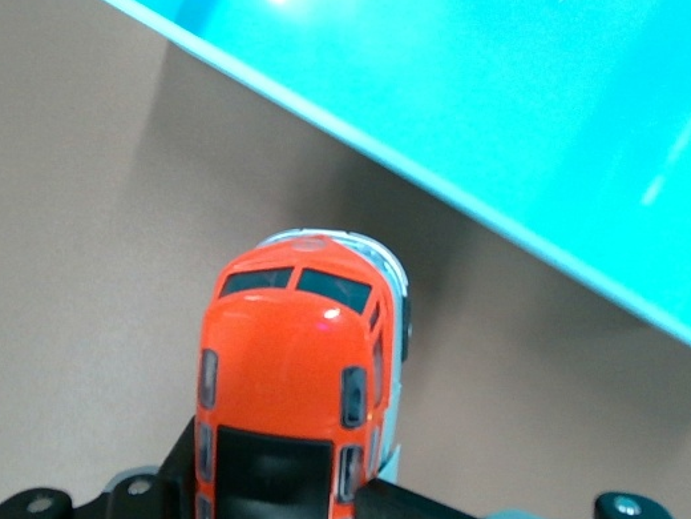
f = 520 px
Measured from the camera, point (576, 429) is 28.6 centimeters away.
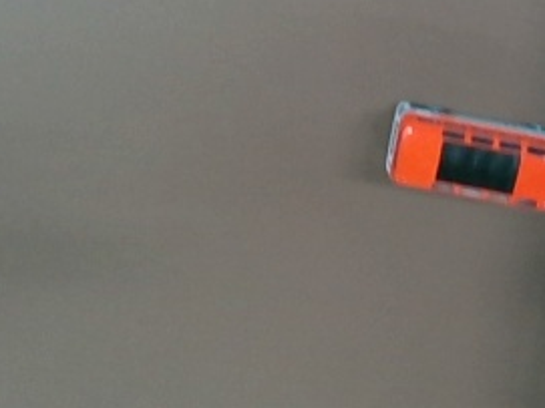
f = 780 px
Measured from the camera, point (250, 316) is 59.7 centimeters away.
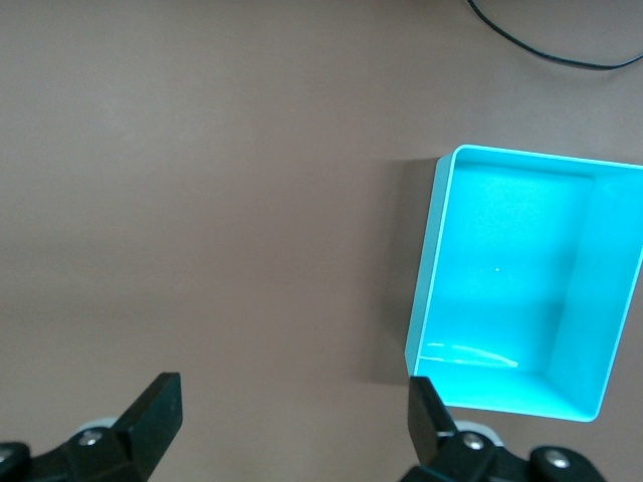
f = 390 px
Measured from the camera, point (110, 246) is 56.4 centimeters away.
